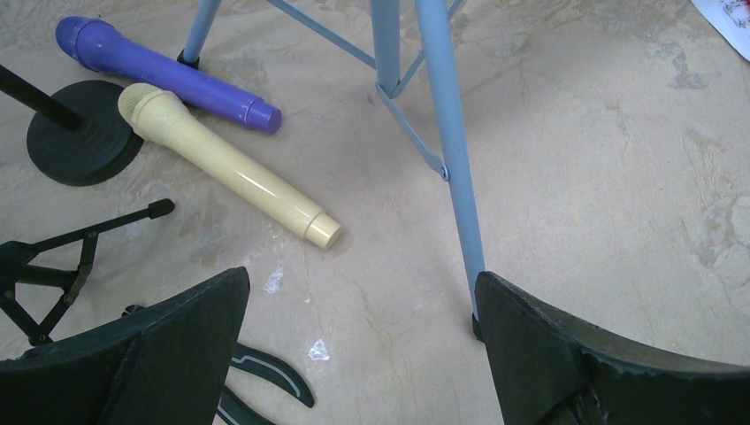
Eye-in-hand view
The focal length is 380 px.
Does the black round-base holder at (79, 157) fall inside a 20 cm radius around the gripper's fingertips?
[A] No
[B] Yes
[A] No
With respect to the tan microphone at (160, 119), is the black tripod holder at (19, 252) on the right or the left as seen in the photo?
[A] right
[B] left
[B] left
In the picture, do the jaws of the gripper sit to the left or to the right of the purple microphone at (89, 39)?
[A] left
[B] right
[B] right
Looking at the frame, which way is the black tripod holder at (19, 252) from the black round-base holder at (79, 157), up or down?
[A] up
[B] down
[B] down
